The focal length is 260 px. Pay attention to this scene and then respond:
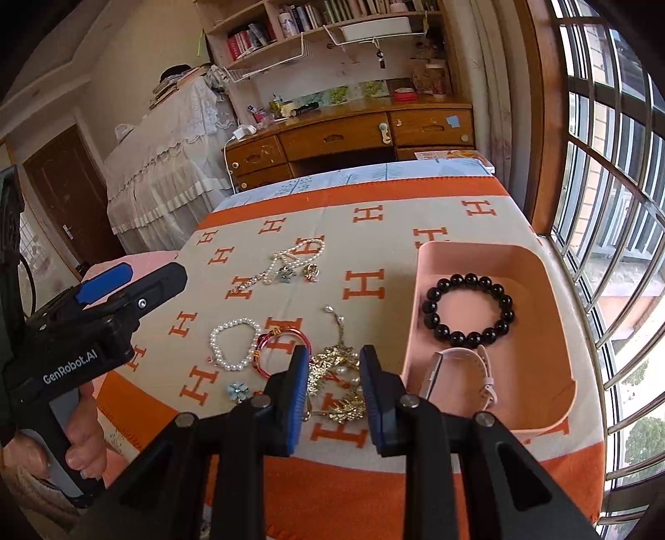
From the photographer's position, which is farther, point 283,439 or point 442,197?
point 442,197

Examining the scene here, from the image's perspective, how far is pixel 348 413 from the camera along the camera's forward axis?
0.622ft

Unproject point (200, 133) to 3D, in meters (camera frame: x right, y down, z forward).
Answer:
(-0.734, -0.844, 1.078)

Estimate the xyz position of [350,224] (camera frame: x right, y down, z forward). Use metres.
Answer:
(0.027, -0.092, 0.376)

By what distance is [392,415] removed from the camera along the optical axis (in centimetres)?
7.2

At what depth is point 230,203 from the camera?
60.5 centimetres

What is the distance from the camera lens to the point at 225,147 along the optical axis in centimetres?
106.6

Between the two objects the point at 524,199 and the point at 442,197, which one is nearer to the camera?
the point at 442,197

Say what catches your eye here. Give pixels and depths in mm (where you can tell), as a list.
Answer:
- barred window (615,208)
- pink tray (553,316)
- gold leafy necklace (337,374)
- pink-strap watch (484,374): 161 mm
- black bead bracelet (469,310)

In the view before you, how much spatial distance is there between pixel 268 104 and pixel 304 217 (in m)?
1.388

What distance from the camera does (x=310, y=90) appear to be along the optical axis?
1.203 meters

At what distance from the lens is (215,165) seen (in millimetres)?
1188

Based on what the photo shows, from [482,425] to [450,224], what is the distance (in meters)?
0.310

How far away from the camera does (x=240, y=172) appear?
1.163 m

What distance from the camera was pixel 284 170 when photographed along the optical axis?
1126 mm

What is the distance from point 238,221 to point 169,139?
1.229 metres

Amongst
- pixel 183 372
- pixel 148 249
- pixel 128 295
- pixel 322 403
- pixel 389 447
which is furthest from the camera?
pixel 148 249
